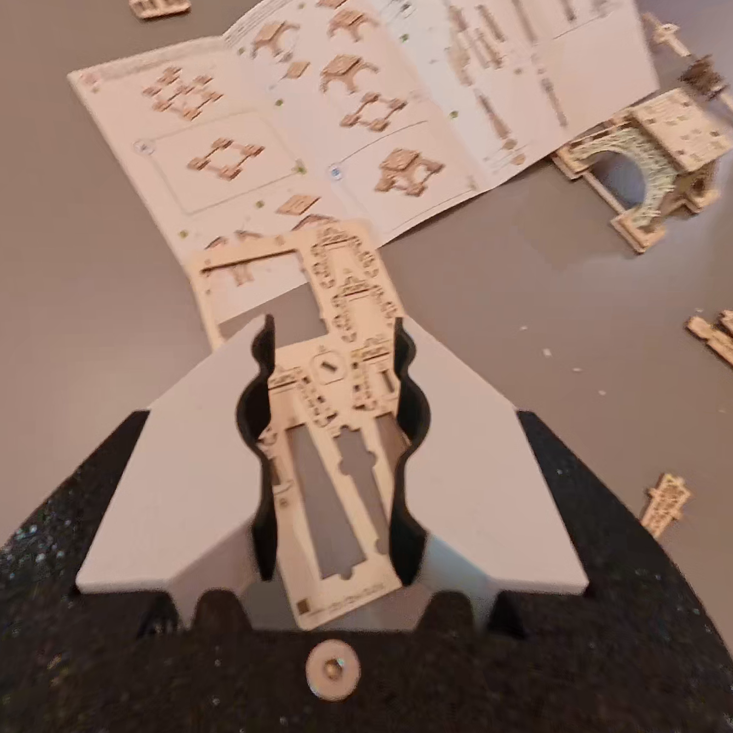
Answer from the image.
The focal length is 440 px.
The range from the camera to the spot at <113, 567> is 6.2 centimetres.
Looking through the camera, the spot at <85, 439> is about 16.5 centimetres away.
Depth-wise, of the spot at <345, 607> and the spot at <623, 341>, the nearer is the spot at <345, 607>.
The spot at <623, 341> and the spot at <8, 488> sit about 28.8 centimetres from each other.
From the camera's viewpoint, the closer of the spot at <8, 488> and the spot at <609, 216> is the spot at <8, 488>.
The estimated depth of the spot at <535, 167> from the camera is 27.6 centimetres.
